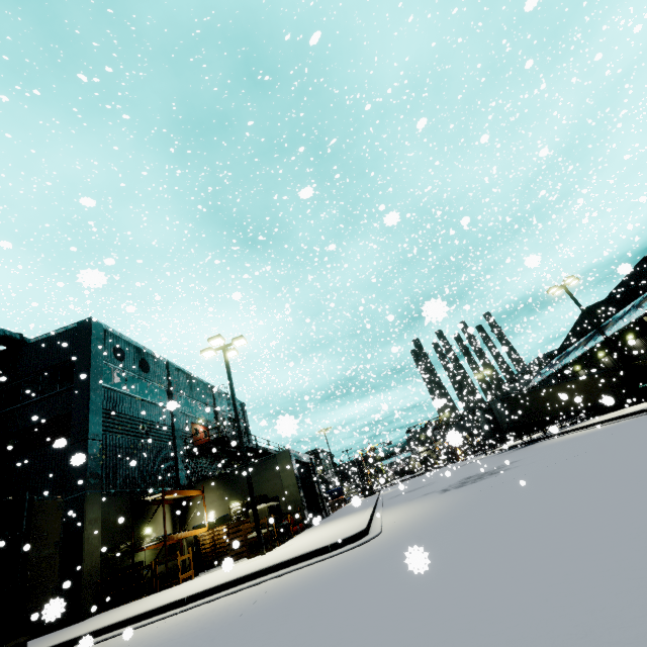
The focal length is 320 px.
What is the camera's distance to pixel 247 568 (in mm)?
10492

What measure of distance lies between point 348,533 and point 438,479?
67.9 ft

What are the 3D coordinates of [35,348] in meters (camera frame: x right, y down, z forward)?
(-17.67, 1.52, 19.88)

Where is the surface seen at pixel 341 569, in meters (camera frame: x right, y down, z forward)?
(0.37, 5.11, 6.71)

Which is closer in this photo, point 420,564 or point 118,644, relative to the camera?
point 420,564

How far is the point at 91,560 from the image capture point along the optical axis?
47.2ft

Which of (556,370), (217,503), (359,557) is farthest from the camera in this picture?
(556,370)

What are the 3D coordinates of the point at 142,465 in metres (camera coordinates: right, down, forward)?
(-11.17, 8.74, 19.91)

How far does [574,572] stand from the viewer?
9.80 feet

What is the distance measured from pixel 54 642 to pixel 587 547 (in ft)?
47.3

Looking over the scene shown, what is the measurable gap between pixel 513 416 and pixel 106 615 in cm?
2965

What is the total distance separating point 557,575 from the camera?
3051 millimetres

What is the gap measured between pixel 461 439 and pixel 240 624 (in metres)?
5.03

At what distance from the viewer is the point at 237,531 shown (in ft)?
64.0

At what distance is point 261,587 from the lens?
797cm

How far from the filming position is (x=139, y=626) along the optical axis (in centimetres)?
859

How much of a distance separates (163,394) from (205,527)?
994cm

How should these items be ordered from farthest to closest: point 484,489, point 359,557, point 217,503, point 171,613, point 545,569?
point 217,503 > point 484,489 > point 171,613 > point 359,557 > point 545,569

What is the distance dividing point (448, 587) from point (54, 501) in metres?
11.7

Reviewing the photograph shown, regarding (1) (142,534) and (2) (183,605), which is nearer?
(2) (183,605)

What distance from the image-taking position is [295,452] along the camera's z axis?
24406mm

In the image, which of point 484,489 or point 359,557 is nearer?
point 359,557

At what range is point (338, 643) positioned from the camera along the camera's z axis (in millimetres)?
3303
